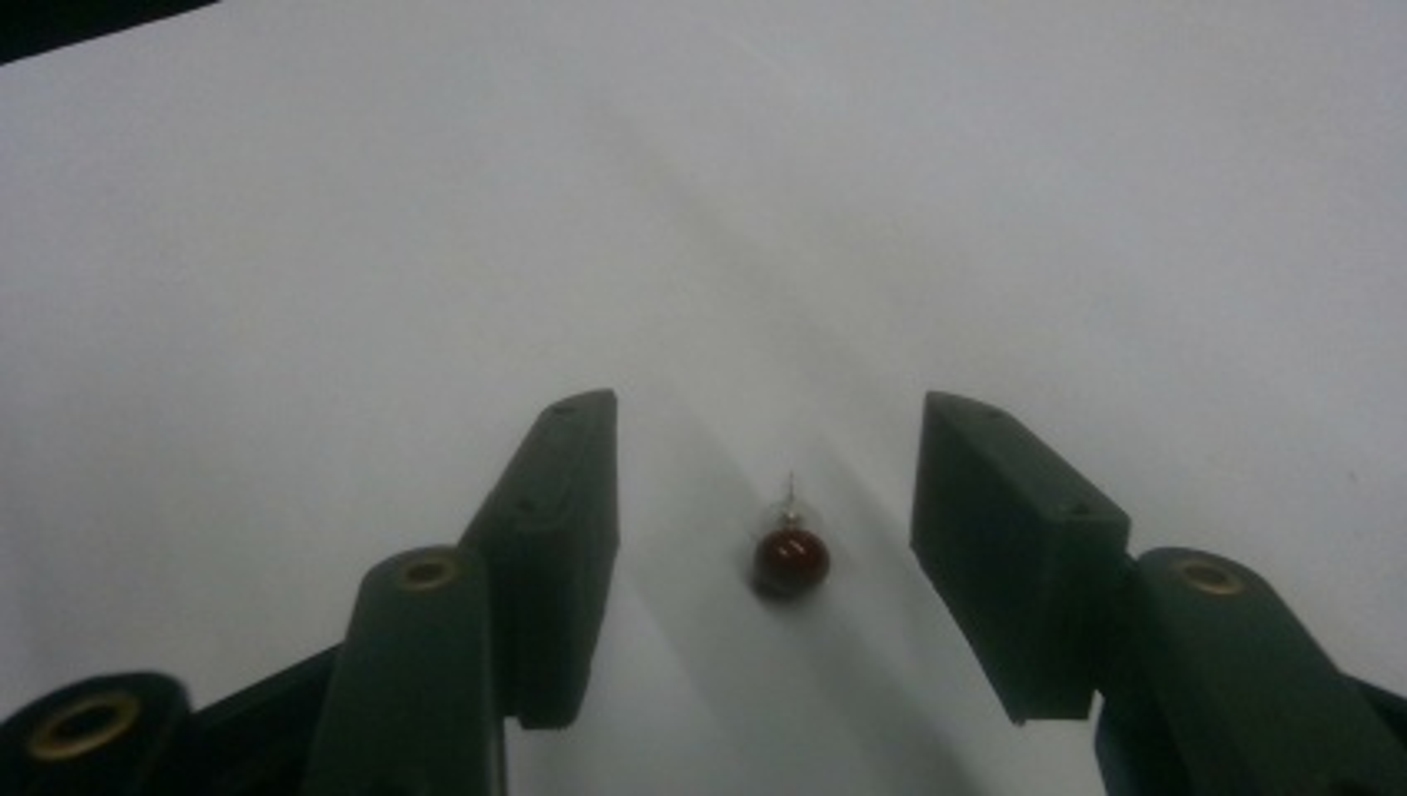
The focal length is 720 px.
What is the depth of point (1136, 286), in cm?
14.9
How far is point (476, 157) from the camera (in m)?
0.167
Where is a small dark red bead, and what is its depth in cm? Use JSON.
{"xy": [788, 558], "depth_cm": 11.1}
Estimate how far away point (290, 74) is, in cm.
18.3
